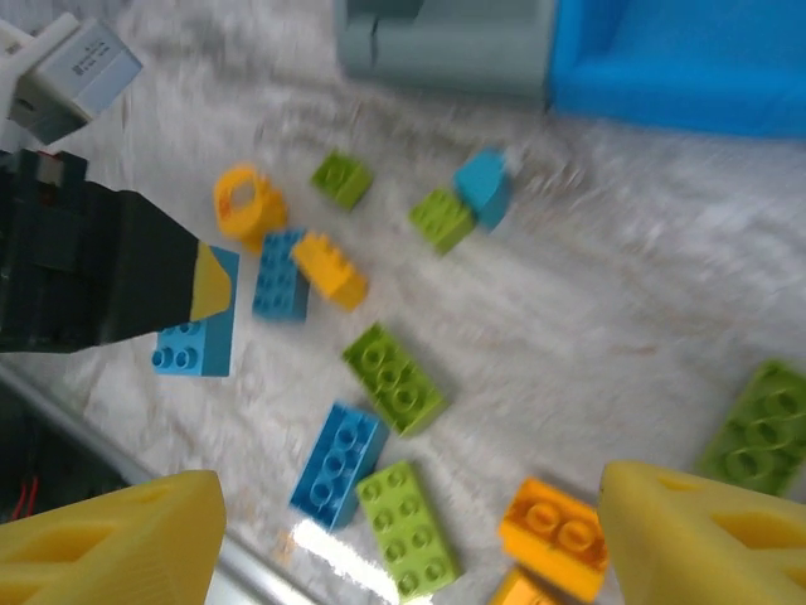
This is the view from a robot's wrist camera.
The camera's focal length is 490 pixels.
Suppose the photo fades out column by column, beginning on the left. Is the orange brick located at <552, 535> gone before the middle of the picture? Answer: no
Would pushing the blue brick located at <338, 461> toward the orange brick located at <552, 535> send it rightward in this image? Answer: yes
